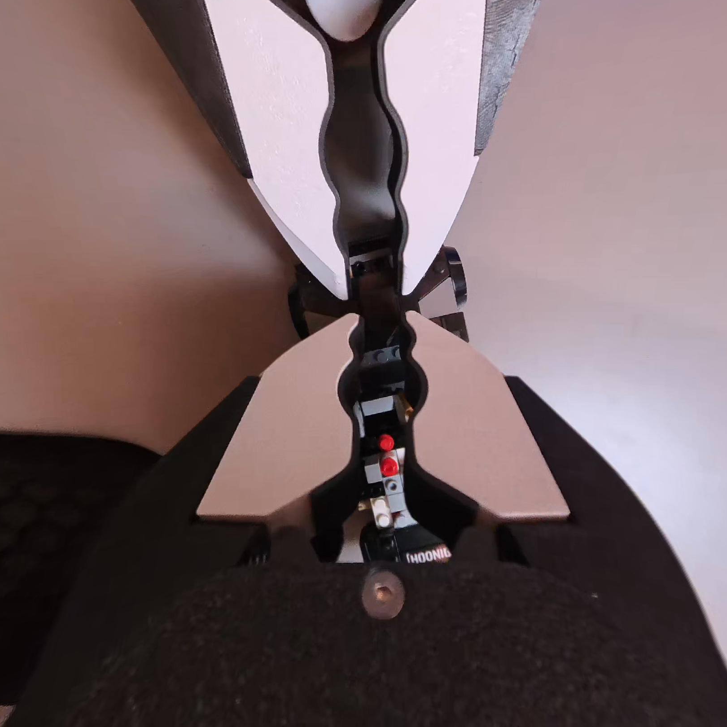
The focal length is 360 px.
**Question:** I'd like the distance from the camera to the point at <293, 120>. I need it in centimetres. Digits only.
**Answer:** 10

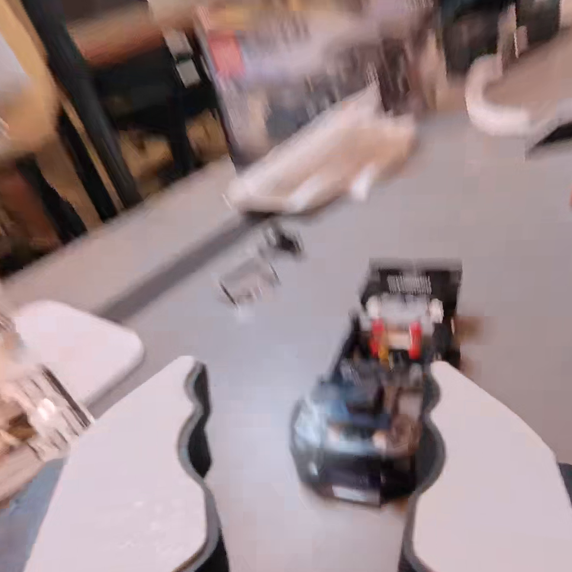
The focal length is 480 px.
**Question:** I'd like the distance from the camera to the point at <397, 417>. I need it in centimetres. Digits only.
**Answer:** 23

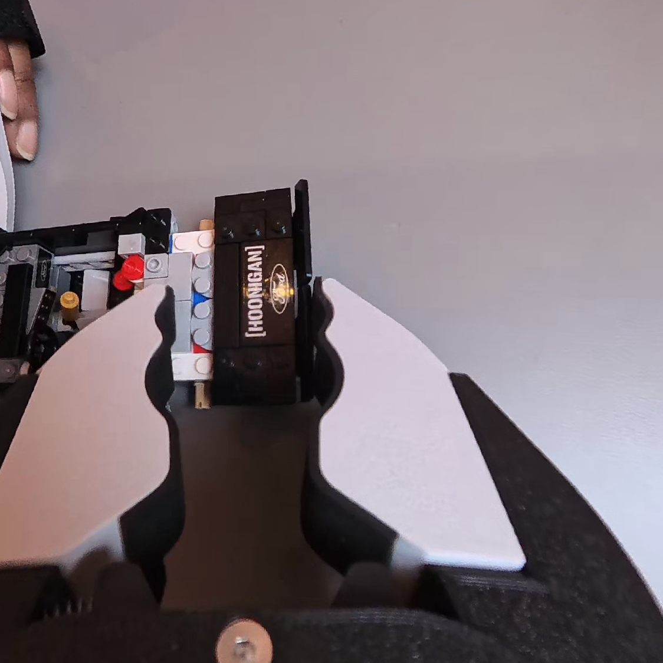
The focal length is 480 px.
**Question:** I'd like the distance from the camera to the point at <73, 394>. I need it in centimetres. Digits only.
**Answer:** 8

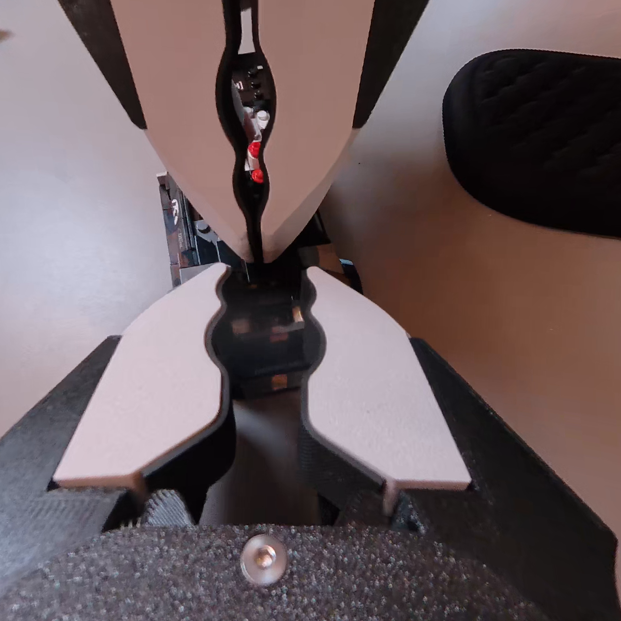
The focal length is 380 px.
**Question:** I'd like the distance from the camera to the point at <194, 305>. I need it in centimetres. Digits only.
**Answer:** 10

